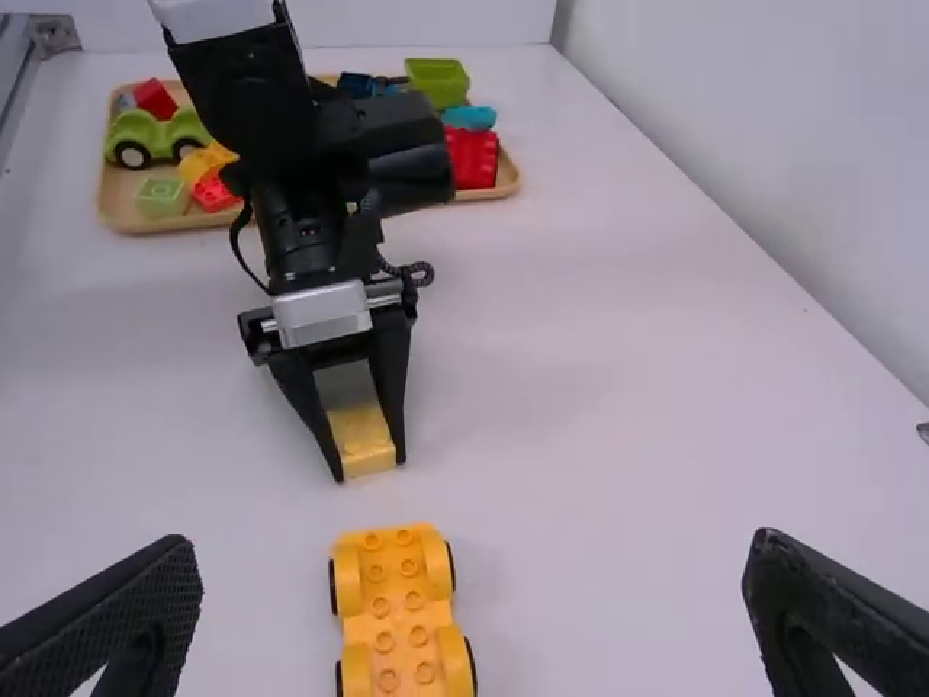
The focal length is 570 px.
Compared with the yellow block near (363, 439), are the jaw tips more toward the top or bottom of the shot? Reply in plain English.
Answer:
The jaw tips are nearer the bottom of the shot than the yellow block near (363, 439).
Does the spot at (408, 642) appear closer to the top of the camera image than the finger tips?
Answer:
No.
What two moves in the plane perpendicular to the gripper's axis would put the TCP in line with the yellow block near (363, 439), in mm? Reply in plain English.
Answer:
The in-plane displacement from the gripper axis to the yellow block near (363, 439) amounts to 62 millimetres to the left and 117 millimetres down.
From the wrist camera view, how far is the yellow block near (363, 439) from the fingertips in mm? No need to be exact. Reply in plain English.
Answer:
The gap between the jaw tips and the yellow block near (363, 439) is about 247 millimetres.
